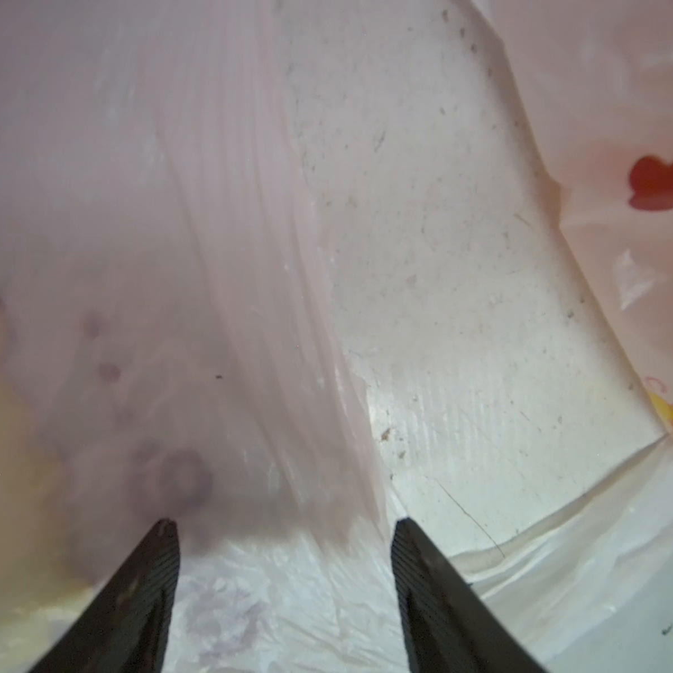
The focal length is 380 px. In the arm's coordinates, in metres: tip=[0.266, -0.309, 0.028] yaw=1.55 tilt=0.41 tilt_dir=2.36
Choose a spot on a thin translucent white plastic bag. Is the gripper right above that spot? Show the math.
Thin translucent white plastic bag: at (43, 360)
Going straight down, the gripper lands at: (268, 506)
Gap right in the picture ≈ -0.053 m
Gap up in the picture ≈ 0.045 m
Picture right, in the arm's axes = (cos(yaw), sin(yaw)) = (cos(1.55), sin(1.55)) = (0.021, 1.000)
Picture up, in the arm's axes = (-sin(yaw), cos(yaw)) = (-1.000, 0.021)
Move = gap right × picture right + gap up × picture up = -0.053 × (0.021, 1.000) + 0.045 × (-1.000, 0.021) = (-0.046, -0.052) m
Goal = tip + move = (0.266, -0.309) + (-0.046, -0.052) = (0.220, -0.361) m
Distance to move = √((-0.046)² + (-0.052)²) = 0.069 m
Lined up (within 0.02 m)? 0.069 ≥ 0.02, so no
